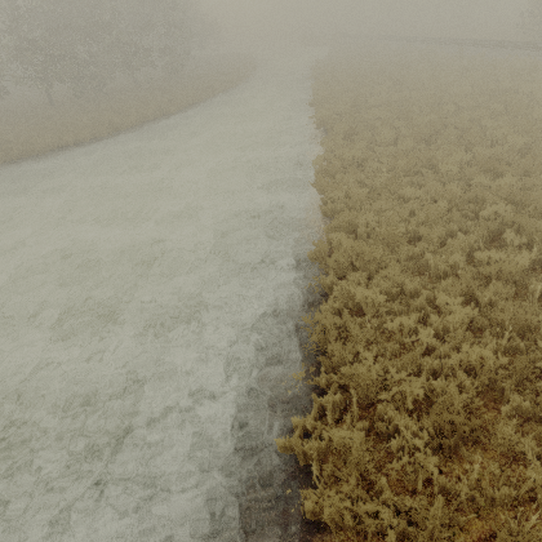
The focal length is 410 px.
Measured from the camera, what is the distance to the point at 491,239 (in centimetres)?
836

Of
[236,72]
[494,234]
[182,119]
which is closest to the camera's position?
[494,234]

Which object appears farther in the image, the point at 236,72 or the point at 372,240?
the point at 236,72

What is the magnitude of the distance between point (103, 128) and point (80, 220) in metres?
12.2

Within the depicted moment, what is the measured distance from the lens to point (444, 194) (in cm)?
955

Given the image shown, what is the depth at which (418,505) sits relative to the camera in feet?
13.9

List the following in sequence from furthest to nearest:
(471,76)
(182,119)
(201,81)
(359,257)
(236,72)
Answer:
(236,72) > (201,81) > (182,119) > (471,76) > (359,257)

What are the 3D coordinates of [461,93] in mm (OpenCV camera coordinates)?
(8761, -8171, 17819)

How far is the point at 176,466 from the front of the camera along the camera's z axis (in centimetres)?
573

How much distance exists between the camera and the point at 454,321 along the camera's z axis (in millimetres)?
6146

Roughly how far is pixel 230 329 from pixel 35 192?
13174 mm

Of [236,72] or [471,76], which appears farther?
[236,72]

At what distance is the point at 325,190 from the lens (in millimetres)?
11672

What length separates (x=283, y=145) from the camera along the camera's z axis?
1751 cm

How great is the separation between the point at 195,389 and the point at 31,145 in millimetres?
20052

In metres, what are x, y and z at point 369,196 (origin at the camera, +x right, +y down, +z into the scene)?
(2.62, -1.97, 10.55)

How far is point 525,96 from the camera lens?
55.6ft

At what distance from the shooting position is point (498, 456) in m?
4.68

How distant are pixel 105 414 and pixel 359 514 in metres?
4.40

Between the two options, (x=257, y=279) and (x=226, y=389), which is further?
(x=257, y=279)

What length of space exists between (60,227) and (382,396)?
1223 cm
